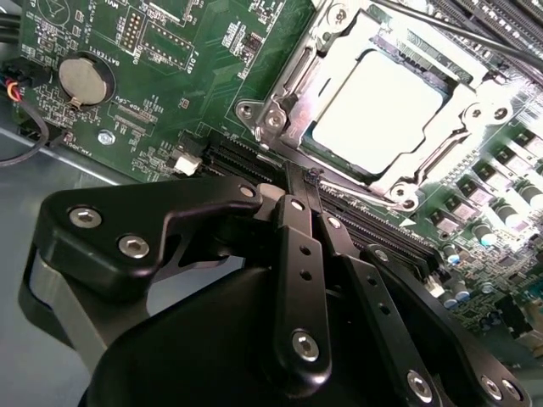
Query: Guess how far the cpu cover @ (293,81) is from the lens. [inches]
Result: 5.3
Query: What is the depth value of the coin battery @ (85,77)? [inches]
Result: 5.5
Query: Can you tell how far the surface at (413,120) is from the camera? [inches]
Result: 5.5
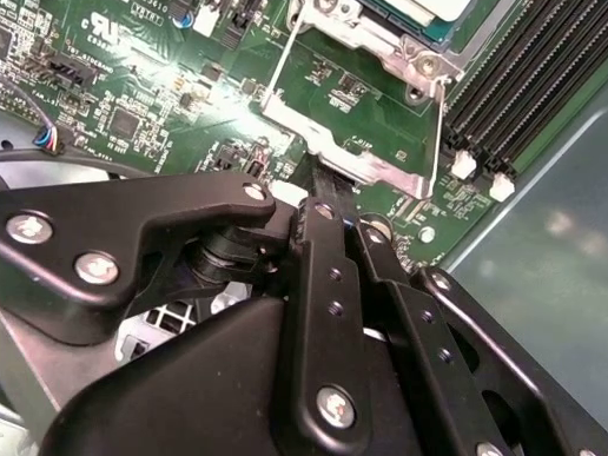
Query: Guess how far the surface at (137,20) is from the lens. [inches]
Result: 6.9
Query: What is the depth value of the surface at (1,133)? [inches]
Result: 8.4
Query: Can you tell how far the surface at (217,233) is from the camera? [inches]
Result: 4.3
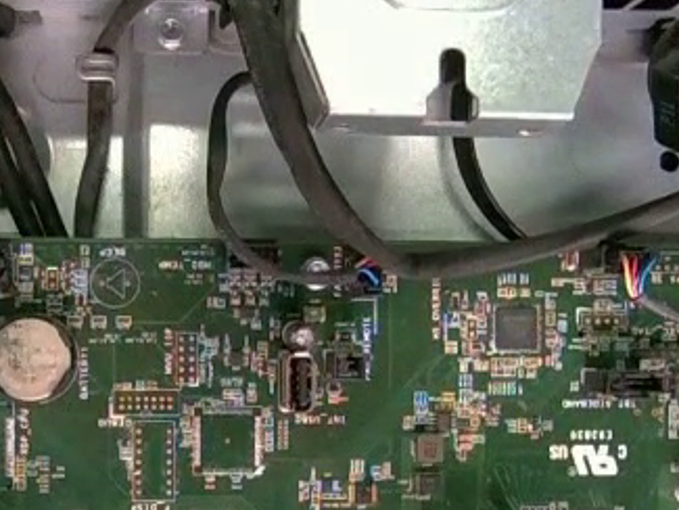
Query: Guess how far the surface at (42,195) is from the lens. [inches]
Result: 8.3
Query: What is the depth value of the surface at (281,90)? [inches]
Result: 5.5
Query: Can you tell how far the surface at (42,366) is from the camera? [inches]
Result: 7.5
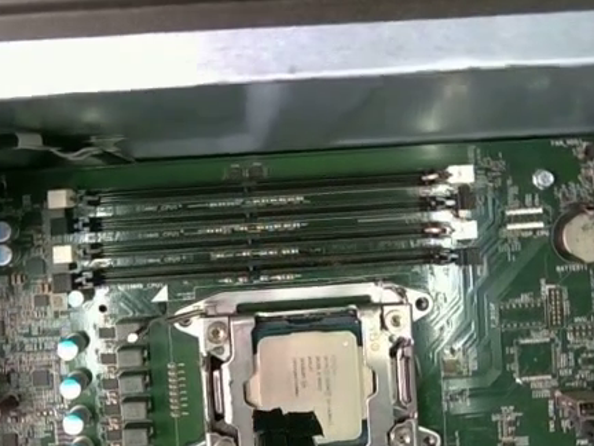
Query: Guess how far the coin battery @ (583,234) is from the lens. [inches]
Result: 8.7
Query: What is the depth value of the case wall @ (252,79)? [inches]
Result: 2.6
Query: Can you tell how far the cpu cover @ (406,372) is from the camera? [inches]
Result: 8.4
